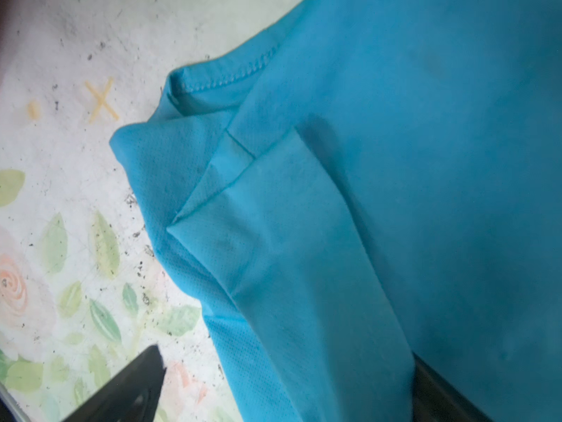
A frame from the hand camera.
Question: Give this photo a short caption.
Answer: Blue fabric on a leaf-patterned surface

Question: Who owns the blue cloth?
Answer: Can't tell from the photo

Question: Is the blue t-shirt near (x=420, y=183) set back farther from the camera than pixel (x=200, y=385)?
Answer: No

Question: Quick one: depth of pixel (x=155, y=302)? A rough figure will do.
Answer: 15 centimetres

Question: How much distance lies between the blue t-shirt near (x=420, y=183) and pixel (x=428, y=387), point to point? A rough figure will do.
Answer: 6 centimetres

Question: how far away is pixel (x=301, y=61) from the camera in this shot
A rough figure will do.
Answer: 10 centimetres

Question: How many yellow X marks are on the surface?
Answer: One

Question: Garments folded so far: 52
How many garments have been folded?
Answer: So far, 52 garments have been folded.

